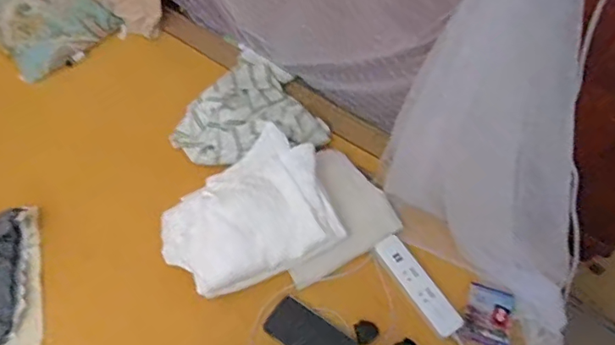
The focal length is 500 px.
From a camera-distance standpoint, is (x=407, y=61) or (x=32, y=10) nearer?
(x=407, y=61)

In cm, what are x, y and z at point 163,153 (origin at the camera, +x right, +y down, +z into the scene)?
(-35.5, -4.7, 122.7)

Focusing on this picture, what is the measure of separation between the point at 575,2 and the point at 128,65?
100.5 cm

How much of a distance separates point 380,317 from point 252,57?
23.15 inches

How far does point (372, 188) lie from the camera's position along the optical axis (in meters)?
0.907

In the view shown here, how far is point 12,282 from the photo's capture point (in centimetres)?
84.5

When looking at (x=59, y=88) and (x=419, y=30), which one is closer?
(x=419, y=30)

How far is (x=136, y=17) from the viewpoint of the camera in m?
1.105

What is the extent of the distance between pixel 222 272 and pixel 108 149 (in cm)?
58.3

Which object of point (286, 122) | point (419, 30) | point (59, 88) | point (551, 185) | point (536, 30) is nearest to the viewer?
point (536, 30)

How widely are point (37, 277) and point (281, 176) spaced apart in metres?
0.463

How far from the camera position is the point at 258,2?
2.927 ft

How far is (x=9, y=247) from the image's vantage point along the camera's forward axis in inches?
34.00

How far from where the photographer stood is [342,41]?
2.473 ft

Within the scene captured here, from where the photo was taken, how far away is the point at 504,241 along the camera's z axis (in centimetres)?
77.0

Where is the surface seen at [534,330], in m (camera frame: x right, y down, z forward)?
(0.369, 0.256, 0.809)

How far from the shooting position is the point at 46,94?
47.11 inches

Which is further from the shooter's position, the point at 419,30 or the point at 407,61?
the point at 407,61

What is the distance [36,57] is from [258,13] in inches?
20.10

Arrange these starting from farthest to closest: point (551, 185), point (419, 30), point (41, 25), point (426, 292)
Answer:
point (41, 25), point (426, 292), point (551, 185), point (419, 30)

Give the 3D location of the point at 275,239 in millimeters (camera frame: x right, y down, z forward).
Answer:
(-53, 112, 829)

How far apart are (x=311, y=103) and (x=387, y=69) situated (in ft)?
1.087

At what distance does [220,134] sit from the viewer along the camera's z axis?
0.928 metres
